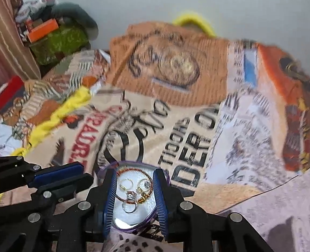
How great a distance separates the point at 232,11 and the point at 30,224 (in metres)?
1.34

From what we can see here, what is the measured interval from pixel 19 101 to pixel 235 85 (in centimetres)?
100.2

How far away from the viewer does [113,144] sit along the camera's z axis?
0.28 metres

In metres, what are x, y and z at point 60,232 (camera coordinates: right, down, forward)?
(-0.040, 0.047, 0.053)

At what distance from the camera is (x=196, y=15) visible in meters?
1.01

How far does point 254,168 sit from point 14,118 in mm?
944

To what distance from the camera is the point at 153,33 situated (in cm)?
49.0

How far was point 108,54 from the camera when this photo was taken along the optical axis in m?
0.82

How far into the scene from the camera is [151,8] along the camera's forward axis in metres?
1.08

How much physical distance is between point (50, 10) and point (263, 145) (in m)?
1.62

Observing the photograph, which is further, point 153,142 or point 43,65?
point 43,65

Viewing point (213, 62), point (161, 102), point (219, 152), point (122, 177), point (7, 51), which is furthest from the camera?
point (7, 51)

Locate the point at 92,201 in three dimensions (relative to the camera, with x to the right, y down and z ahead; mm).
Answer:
(-33, 42, 80)

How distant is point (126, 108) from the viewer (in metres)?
0.43

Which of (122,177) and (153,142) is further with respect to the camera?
(153,142)

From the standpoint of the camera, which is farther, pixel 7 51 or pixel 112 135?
pixel 7 51

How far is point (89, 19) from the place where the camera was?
1.23 meters

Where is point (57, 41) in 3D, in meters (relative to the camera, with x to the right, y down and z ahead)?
(-0.817, -0.754, 1.129)

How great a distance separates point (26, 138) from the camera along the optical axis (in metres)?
0.54

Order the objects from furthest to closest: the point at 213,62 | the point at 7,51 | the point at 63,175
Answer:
1. the point at 7,51
2. the point at 213,62
3. the point at 63,175

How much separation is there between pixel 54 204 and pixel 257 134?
1.060ft

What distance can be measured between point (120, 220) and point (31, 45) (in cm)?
169.1

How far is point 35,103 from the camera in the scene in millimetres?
664
